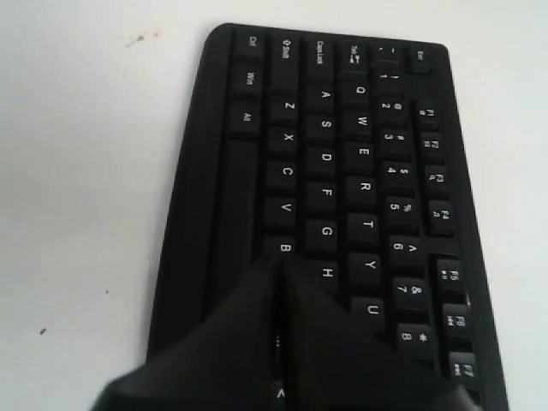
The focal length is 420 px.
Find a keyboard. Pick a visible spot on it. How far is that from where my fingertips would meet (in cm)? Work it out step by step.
Where the fingertips would meet: pixel (279, 306), depth ≈ 12.0 cm
Keyboard: pixel (322, 151), depth ≈ 20.9 cm
Ahead = object depth − fingertip depth = 20.9 − 12.0 = 8.9 cm
Right of the fingertips ≈ 2.3 cm
Down from the fingertips ≈ -5.1 cm
Distance = √(ahead² + right² + down²) = √(8.9² + 2.3² + (-5.1)²) = 10.5 cm
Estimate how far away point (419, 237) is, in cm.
19.8
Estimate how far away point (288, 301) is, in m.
0.090
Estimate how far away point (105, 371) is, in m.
0.178
